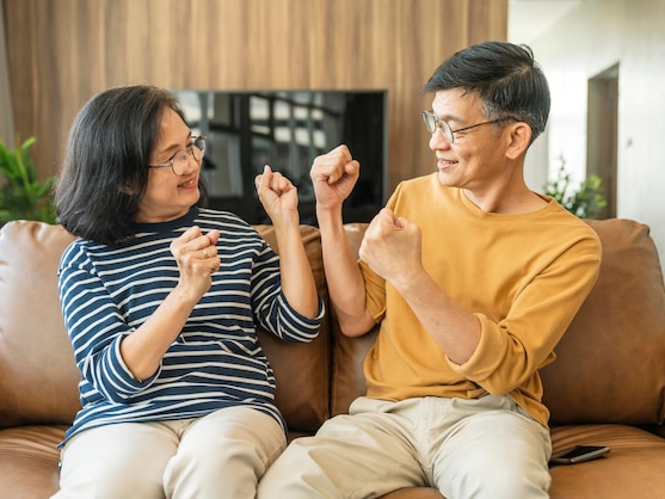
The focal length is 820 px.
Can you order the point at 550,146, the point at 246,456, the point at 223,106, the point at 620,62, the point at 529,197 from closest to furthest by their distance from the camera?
the point at 246,456, the point at 529,197, the point at 223,106, the point at 620,62, the point at 550,146

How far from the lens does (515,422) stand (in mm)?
1578

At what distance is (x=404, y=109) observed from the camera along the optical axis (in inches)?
204

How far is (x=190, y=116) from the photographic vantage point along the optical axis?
5.00 m

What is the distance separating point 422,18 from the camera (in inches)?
201

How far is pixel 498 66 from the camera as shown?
5.51ft

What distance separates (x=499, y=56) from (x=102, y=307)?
95 centimetres

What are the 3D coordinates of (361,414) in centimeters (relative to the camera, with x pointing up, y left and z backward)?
(-34, -6, -170)

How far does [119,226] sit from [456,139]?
712 millimetres

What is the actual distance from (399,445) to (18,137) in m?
4.19

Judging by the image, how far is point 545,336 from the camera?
5.14ft

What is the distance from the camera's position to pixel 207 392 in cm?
163

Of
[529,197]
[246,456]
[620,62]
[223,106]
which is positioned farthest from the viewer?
[620,62]

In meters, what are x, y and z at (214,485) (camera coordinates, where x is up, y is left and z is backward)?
(-0.40, 0.20, -1.39)

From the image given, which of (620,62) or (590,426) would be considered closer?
(590,426)

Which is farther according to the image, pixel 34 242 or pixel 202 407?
pixel 34 242

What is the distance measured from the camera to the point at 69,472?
1485 millimetres

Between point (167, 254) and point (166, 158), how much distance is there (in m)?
0.20

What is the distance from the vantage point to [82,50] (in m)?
5.13

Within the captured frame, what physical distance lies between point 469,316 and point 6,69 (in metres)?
4.38

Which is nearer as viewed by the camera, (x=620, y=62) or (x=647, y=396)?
(x=647, y=396)

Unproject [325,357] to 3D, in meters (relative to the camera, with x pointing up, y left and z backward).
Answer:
(-0.25, 0.02, -1.89)

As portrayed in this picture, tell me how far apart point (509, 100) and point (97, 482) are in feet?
3.53
